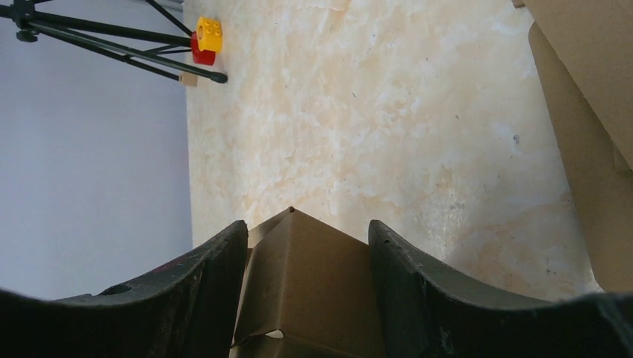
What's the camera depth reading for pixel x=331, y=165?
352 mm
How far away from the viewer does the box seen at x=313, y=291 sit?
119 mm
